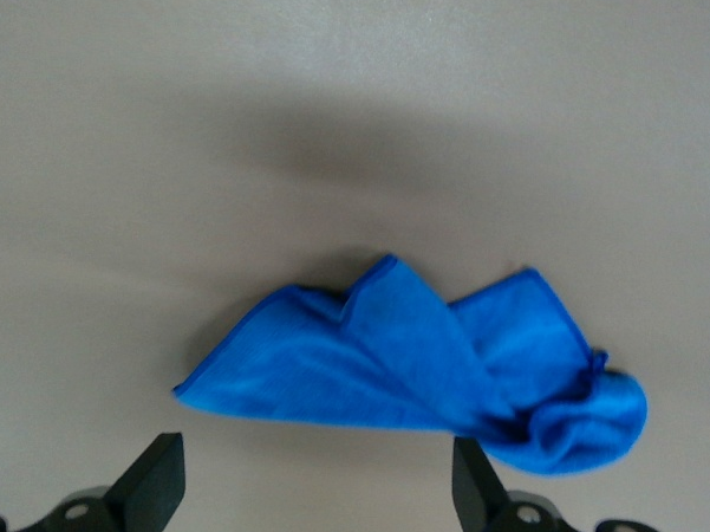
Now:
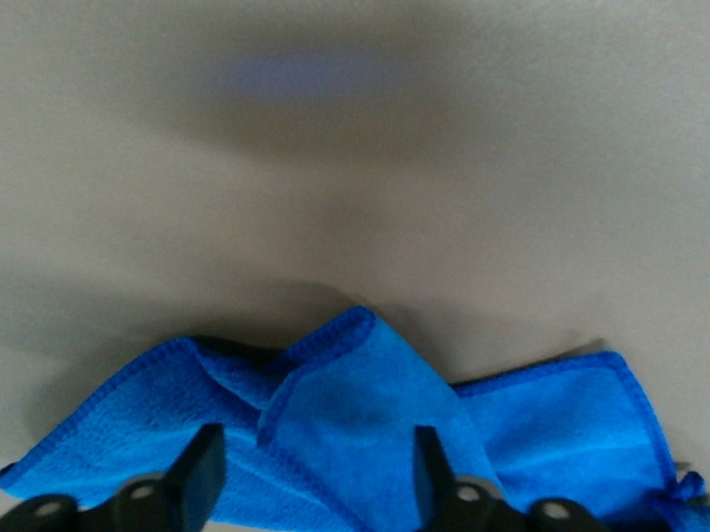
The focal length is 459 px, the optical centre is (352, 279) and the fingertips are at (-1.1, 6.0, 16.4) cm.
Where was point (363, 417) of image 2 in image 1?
[397, 317]
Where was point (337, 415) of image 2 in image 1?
[382, 318]
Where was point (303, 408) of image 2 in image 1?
[361, 315]
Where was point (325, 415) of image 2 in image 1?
[375, 318]
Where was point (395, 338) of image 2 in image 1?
[409, 270]
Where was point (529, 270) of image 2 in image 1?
[477, 225]
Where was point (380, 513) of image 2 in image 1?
[413, 377]
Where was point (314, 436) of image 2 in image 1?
[369, 331]
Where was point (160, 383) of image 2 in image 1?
[278, 312]
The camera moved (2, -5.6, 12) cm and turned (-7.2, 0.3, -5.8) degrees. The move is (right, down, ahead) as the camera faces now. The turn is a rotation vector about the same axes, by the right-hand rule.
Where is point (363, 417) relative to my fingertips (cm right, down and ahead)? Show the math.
Match in image 1: (397, 317)
Lens distortion: small
Corrected for the turn = (397, 317) rotated by (7.2, -0.3, 5.8) degrees = (393, 264)
Disparity in y = 264 - 417 = -153 px
Pixels from centre = 264 - 279 = -15 px
Depth = (focal length × move down - pixels from centre × move ahead) / disparity = (459 × (-5.6) - (-15) × 12) / (-153) = (-2570.4 - (-180)) / (-153) = -2390.4 / (-153) = 15.6 cm
Right of the camera = (x - centre x) × depth / focal length = (363 - 352) × 15.6 / 459 = 0.4 cm
Down from the camera = (y - centre y) × depth / focal length = (417 - 279) × 15.6 / 459 = 4.7 cm
From the fingertips = (right, down, depth) - fingertips = (0.4, 4.7, 15.6) - (-1.1, 6.0, 16.4) = (1.5, -1.3, -0.8) cm
If I closed now, would that point be between the fingertips? maybe
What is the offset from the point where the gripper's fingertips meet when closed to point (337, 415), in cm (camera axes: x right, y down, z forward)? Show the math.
Match in image 1: (382, 318)
Lens distortion: small
Corrected for the turn = (382, 318) rotated by (7.2, -0.3, 5.8) degrees = (378, 263)
Disparity in y = 263 - 415 = -152 px
Pixels from centre = 263 - 279 = -16 px
Depth = (focal length × move down - pixels from centre × move ahead) / disparity = (459 × (-5.6) - (-16) × 12) / (-152) = (-2570.4 - (-192)) / (-152) = -2378.4 / (-152) = 15.6 cm
Right of the camera = (x - centre x) × depth / focal length = (337 - 352) × 15.6 / 459 = -0.5 cm
Down from the camera = (y - centre y) × depth / focal length = (415 - 279) × 15.6 / 459 = 4.6 cm
From the fingertips = (right, down, depth) - fingertips = (-0.5, 4.6, 15.6) - (-1.1, 6.0, 16.4) = (0.6, -1.4, -0.8) cm
If I closed now, would that point be between the fingertips? maybe
